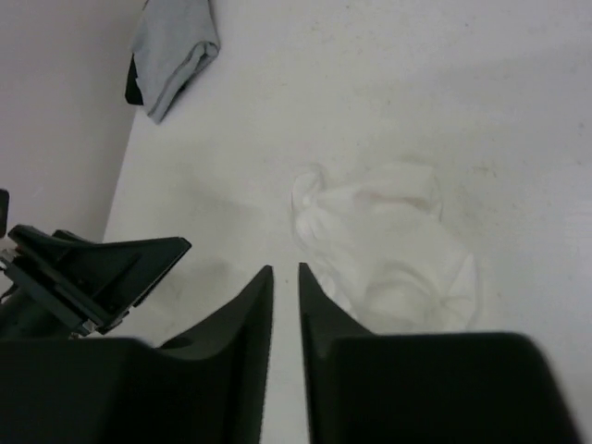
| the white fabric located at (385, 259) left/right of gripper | right |
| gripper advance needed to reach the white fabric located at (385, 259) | 3 in |
